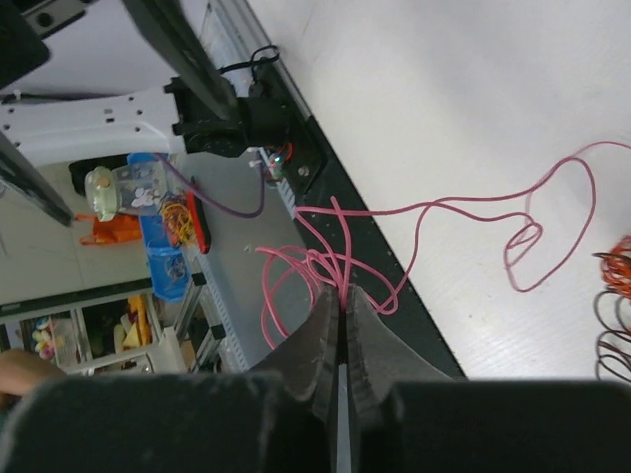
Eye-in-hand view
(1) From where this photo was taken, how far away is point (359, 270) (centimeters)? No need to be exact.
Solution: 49
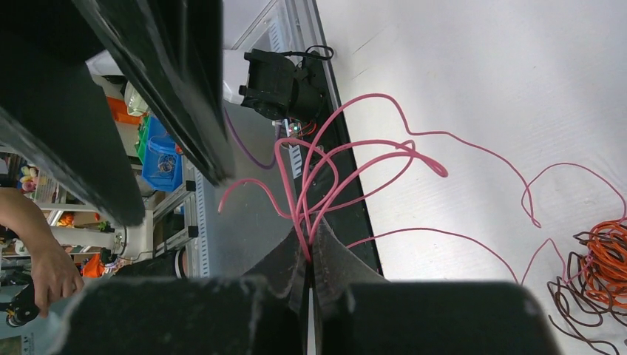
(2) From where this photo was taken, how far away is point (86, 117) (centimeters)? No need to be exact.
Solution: 12
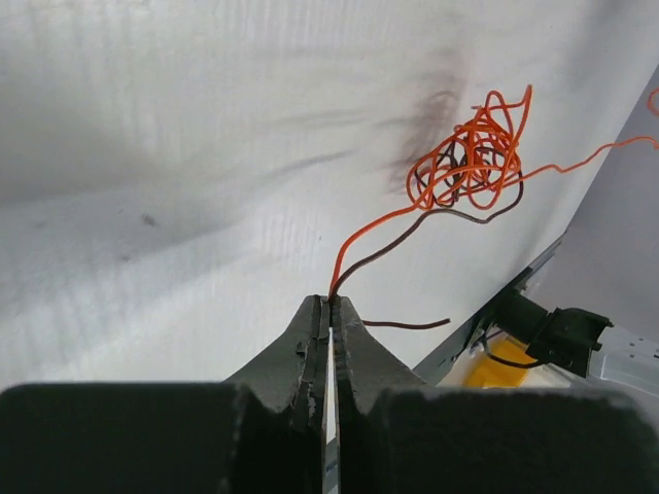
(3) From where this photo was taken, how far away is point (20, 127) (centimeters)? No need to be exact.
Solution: 10
